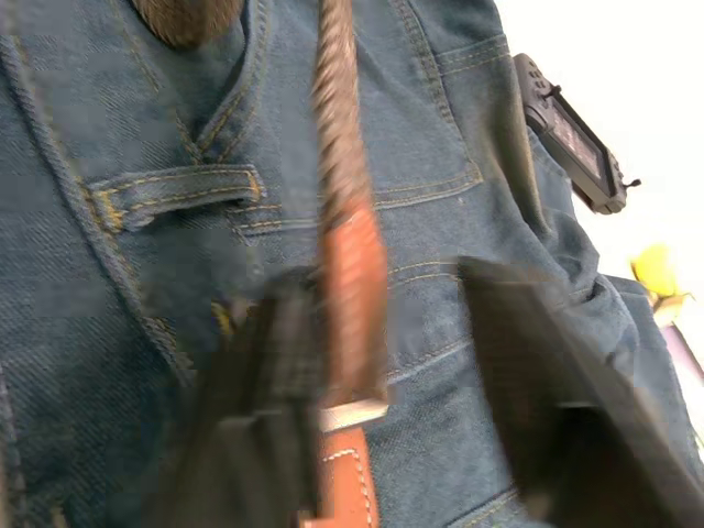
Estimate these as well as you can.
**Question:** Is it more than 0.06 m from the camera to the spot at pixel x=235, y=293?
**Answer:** yes

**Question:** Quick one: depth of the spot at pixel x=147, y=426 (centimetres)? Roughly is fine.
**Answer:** about 11 cm

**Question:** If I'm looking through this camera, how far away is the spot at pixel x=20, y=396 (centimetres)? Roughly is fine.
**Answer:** about 9 cm

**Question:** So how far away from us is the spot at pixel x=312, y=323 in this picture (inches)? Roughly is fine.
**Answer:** about 3 in

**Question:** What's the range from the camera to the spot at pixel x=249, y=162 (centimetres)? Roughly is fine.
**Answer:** about 15 cm

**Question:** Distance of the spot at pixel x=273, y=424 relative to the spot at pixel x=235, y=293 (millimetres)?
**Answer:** about 79 mm

